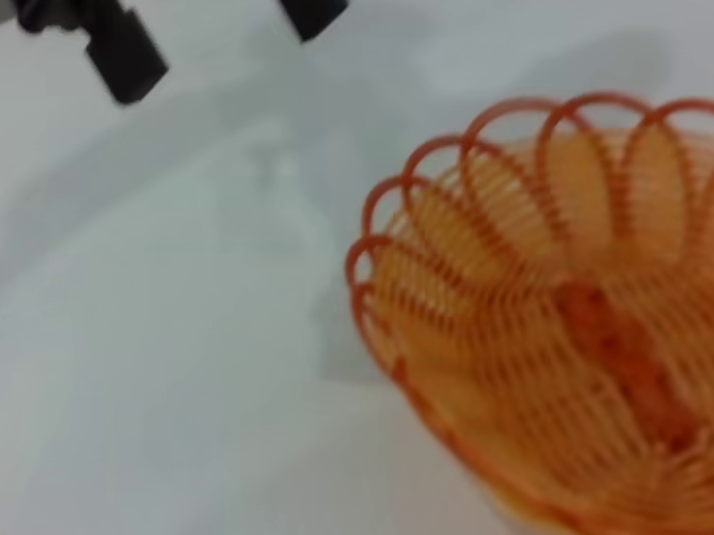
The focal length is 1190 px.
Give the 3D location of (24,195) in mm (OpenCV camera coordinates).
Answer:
(-159, -34, 570)

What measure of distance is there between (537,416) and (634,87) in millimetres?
212

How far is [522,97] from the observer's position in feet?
1.745

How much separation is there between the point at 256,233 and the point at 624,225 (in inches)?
6.34

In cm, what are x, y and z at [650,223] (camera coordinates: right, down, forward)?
(9.6, -1.4, 40.0)

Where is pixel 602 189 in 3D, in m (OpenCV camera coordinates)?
(0.083, -0.026, 0.409)

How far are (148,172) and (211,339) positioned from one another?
140mm

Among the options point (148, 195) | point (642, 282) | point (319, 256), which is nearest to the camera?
point (642, 282)

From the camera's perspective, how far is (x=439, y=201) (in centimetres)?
41.2

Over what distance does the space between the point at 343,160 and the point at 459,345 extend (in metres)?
0.166

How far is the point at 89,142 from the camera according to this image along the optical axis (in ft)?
1.959

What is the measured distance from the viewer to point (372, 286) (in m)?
0.369

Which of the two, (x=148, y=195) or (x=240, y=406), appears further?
(x=148, y=195)

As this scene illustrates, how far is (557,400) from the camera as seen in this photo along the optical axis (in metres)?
0.355

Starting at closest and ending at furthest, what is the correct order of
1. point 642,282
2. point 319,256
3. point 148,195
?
point 642,282 < point 319,256 < point 148,195

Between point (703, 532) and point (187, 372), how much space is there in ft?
0.718

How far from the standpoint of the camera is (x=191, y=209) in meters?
0.525

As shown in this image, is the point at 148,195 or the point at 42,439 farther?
the point at 148,195

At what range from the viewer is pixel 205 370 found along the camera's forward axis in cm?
43.5

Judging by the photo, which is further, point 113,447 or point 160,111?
point 160,111

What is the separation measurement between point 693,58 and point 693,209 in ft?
0.505

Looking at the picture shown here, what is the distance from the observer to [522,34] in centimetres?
57.5

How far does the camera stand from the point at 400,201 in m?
0.490
